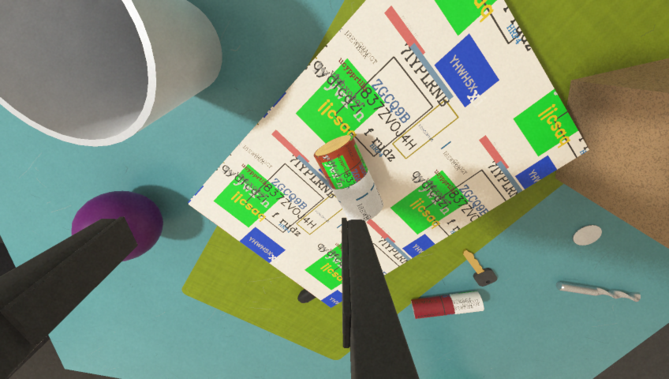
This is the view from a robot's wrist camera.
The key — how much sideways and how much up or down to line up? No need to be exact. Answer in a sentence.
The end effector points straight at the key after shifting 17 cm to the right and 13 cm down.

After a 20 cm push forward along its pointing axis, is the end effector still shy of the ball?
no

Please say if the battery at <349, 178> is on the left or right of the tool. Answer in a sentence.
In this image, the battery at <349, 178> sits on the gripper's right.

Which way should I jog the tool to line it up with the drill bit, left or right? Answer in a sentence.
Relative to my fingers, the drill bit is on my right.

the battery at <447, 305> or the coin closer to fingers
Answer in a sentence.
Considering the battery at <447, 305> and the coin, the one nearest the gripper tips turns out to be the battery.

